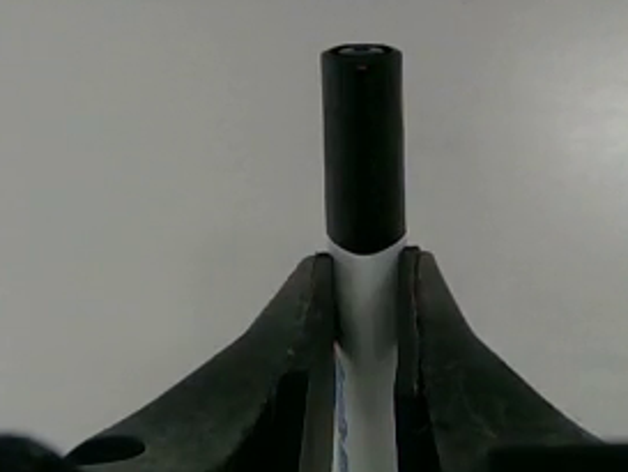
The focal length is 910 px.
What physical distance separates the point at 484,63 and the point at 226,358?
0.639ft

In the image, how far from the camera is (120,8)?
305 mm

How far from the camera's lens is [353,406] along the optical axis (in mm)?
148

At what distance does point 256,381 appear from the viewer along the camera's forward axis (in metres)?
0.10

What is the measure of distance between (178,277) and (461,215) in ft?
0.30

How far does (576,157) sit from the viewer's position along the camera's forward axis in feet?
0.88

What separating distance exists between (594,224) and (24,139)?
0.19m

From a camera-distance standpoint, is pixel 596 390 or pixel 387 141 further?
pixel 596 390

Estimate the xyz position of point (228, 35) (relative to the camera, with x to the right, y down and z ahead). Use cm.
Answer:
(-2.7, -6.5, 29.6)

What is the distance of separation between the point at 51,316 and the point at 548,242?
6.30 inches

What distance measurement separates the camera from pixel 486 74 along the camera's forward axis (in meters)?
0.28

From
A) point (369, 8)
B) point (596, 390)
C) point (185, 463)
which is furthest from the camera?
point (369, 8)

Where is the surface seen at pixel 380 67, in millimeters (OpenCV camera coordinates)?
(10, -24, 130)

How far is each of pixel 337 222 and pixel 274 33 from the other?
6.52 inches

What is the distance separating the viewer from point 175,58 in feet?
0.98

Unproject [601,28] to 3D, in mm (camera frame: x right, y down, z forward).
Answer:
(88, -63, 267)

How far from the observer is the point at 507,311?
27.0cm

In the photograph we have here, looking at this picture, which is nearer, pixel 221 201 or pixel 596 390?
pixel 596 390

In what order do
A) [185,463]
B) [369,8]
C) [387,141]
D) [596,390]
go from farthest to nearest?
[369,8] > [596,390] > [387,141] > [185,463]

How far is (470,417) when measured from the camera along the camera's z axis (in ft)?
0.27

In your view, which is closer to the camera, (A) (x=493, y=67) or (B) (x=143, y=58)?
(A) (x=493, y=67)

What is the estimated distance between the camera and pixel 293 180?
0.944ft

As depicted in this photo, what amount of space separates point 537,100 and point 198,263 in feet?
0.39
